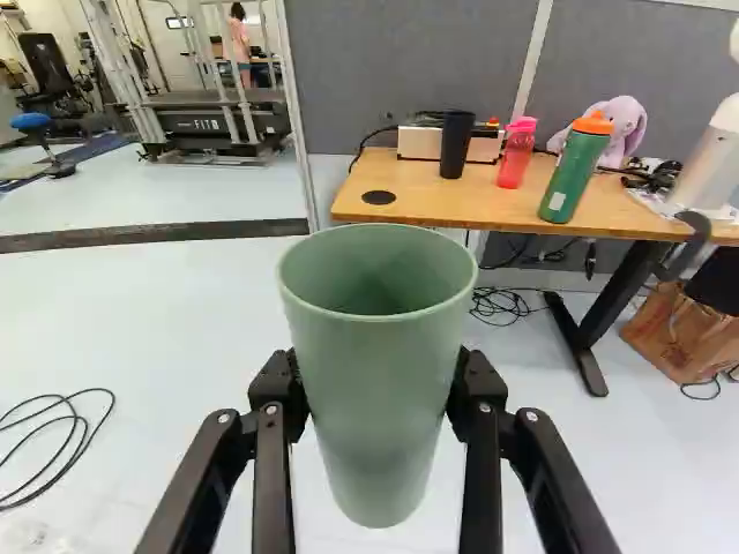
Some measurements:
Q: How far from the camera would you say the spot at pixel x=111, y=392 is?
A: 41.4 inches
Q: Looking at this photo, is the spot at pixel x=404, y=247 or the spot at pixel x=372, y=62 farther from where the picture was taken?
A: the spot at pixel x=372, y=62
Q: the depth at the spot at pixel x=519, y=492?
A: 31.0 inches
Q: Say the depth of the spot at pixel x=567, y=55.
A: 35.3 inches
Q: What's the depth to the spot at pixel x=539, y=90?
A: 38.2 inches
